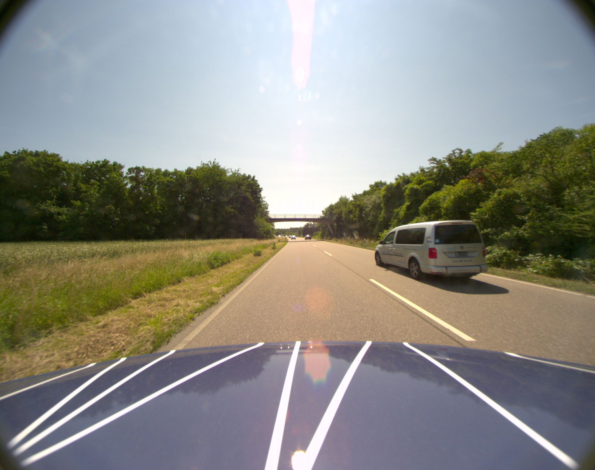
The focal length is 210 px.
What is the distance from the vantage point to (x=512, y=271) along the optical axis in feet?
12.7

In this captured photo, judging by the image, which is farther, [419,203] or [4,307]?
[419,203]

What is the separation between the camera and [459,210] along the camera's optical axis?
46.1ft

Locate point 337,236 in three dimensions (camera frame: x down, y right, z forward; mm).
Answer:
(-76, 9346, 49905)

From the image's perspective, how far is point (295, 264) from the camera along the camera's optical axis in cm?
1169

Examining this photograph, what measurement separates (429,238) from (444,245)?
2.48 ft

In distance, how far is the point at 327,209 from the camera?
201ft

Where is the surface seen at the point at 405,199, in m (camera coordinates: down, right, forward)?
(-4.31, 12.02, 23.56)

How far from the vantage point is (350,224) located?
40.4 metres

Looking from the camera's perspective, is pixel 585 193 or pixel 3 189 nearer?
pixel 585 193

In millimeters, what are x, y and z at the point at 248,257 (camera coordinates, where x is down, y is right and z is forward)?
(1548, -3840, 15879)

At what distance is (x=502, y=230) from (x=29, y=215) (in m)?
56.1

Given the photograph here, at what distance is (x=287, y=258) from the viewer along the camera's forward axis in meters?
14.8

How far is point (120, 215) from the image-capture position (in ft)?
119

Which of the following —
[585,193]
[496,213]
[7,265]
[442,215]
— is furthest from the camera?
[442,215]

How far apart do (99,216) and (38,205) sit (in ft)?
26.6

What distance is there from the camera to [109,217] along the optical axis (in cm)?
3601

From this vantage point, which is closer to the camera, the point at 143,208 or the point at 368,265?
the point at 368,265

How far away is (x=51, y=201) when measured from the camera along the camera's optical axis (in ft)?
112

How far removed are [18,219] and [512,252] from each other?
56.8m

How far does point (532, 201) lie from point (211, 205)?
41308mm

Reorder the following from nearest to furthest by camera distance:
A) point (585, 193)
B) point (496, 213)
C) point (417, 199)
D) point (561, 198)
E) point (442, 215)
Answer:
point (585, 193) < point (561, 198) < point (496, 213) < point (442, 215) < point (417, 199)

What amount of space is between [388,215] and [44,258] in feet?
88.3
